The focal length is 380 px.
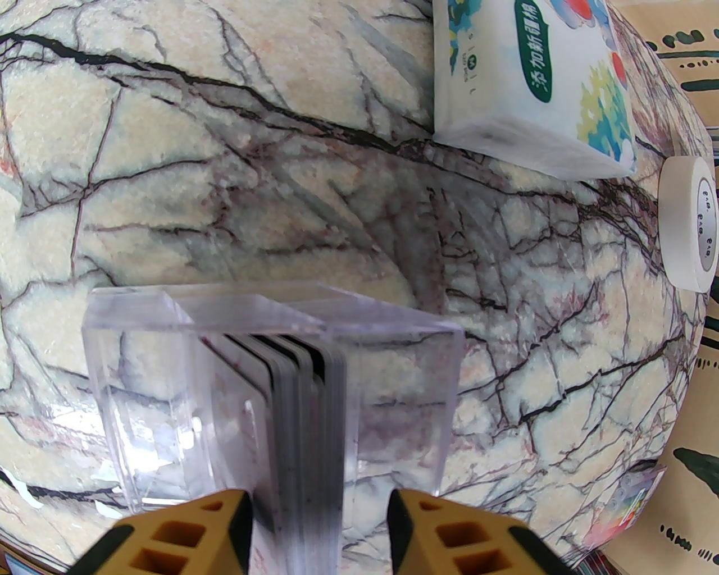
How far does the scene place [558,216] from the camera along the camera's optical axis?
16.8 cm

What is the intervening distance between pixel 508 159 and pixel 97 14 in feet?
0.657

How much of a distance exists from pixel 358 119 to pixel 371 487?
0.552 feet

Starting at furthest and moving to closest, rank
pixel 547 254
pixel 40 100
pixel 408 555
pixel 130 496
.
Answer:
pixel 547 254
pixel 130 496
pixel 40 100
pixel 408 555

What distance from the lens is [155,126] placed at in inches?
4.82

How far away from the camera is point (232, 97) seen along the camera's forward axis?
12.7 cm

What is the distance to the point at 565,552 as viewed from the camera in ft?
0.804

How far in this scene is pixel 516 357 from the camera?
0.174 meters

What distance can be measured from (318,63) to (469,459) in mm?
206

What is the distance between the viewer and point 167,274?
0.436 ft

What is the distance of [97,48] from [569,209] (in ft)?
0.804

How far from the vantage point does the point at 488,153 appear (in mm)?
147

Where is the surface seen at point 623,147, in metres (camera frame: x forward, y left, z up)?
(0.104, -0.121, 0.058)

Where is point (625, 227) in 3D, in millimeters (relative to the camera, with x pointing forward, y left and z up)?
(184, -200, 42)

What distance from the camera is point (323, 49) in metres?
0.131

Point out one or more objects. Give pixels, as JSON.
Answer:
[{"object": "clear stand", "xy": [141, 381]}]

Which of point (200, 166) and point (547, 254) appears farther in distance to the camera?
point (547, 254)

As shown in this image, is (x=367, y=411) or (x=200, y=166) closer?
(x=200, y=166)
